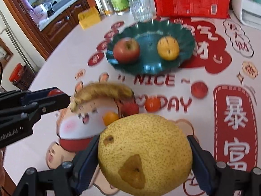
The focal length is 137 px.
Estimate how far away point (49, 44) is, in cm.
103.2
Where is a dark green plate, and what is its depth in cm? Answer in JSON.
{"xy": [152, 65], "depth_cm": 31.6}
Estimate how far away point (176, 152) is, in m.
0.08
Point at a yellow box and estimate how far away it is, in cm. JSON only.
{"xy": [89, 17], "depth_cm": 51.4}
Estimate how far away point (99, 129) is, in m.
0.27
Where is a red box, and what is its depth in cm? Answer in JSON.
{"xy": [190, 0], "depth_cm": 35.8}
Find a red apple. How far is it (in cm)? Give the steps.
Pixel: (127, 51)
Opposite edges: (113, 52), (140, 49)
Size in the image = sqrt((140 - 113)^2 + (52 - 49)^2) = 27 px
Physical size ≈ 6.3 cm
Distance from the camera = focal length * physical size / size in the image = 137 * 6.3 / 27 = 32.0 cm
